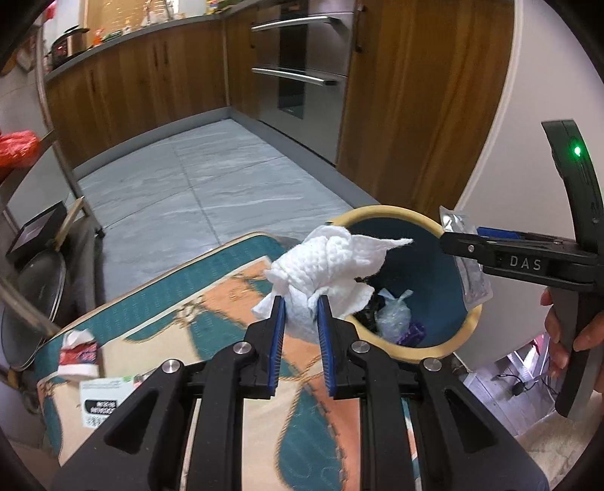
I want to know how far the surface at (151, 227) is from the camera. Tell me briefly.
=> 27.3 in from the camera.
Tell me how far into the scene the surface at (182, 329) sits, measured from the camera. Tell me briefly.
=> Approximately 10.1 in.
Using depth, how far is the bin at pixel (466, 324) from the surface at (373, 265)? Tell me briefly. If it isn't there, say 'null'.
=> 8.7 in
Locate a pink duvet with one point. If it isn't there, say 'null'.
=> null
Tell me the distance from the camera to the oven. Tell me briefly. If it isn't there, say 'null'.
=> 25.2 in or so.
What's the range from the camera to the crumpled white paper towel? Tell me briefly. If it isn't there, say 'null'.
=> Roughly 4.9 in from the viewpoint.
